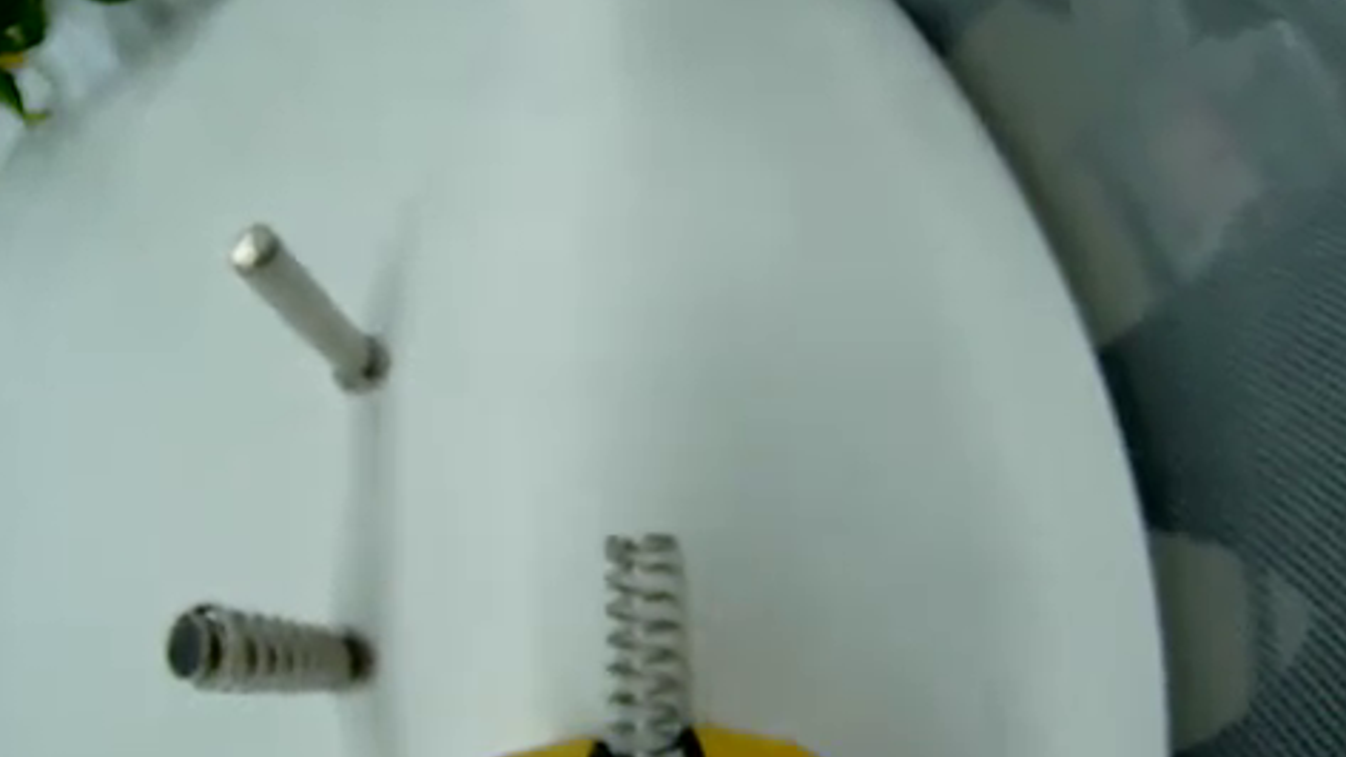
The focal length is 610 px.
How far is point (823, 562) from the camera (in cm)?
13.0
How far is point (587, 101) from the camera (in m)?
0.186
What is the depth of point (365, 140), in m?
0.190
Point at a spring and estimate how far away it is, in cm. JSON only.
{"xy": [650, 641], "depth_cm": 12.3}
